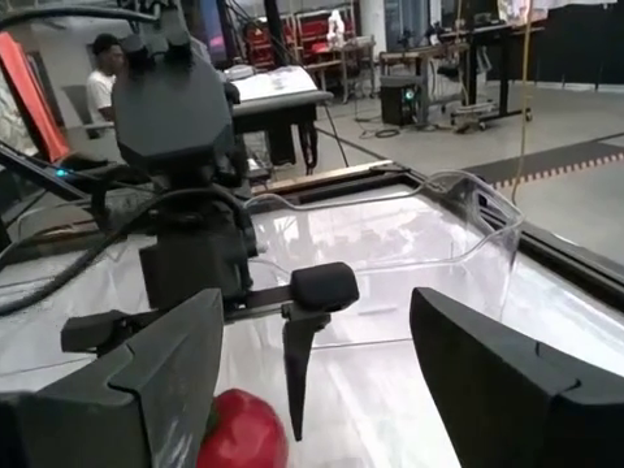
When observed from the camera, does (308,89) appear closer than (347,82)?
Yes

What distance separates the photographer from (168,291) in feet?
0.743

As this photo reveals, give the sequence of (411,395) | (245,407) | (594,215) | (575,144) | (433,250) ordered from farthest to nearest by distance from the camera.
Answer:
(575,144) → (594,215) → (433,250) → (411,395) → (245,407)

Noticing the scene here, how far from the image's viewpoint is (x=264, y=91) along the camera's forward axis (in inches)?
46.19

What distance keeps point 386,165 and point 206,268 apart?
2.225 ft

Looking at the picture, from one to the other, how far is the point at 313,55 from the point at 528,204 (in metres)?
3.399

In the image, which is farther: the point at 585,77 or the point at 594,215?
the point at 585,77

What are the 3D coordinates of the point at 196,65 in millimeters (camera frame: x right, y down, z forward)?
(-62, -90, 221)

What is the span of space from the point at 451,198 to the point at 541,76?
551.3 cm

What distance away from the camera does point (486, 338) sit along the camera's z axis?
0.078 m

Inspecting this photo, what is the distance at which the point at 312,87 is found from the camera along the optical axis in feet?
3.825

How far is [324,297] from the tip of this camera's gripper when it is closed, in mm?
152

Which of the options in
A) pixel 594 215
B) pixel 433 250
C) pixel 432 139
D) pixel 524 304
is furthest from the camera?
pixel 432 139

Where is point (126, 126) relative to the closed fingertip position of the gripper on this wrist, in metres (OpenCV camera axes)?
(-0.096, -0.074, 0.098)

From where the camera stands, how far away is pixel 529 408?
6.5cm

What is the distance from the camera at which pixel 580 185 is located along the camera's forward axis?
2810 millimetres

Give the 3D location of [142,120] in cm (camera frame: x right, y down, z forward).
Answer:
(-8.7, -5.8, 21.0)

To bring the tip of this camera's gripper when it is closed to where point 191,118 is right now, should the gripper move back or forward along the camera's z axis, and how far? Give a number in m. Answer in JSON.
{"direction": "forward", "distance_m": 0.103}

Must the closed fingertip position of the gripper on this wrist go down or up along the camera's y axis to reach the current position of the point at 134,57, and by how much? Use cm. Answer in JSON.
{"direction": "up", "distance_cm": 11.3}

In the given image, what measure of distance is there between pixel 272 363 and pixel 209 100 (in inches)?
9.91

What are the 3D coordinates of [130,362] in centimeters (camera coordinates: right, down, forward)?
(-2.9, 2.1, 6.6)

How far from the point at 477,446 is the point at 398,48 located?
18.545 ft

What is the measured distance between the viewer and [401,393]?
0.338 metres

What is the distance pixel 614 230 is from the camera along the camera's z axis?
2.250m

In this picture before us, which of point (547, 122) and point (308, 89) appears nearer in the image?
point (308, 89)

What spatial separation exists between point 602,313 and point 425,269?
6.97 inches

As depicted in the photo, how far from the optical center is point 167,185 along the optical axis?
237 millimetres
